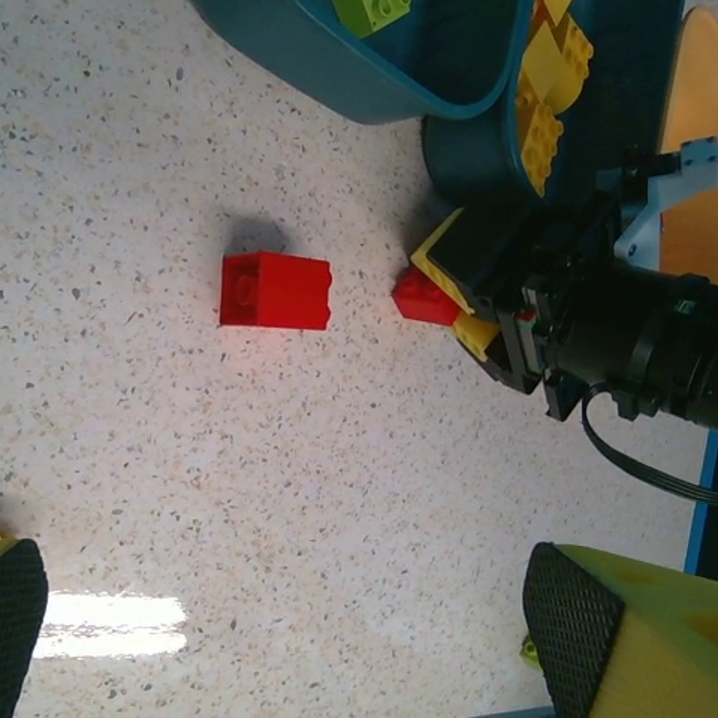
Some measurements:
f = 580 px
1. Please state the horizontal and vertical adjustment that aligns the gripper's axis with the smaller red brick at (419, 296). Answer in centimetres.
7.4 right and 4.4 down
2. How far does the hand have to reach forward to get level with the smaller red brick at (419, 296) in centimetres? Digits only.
23.9
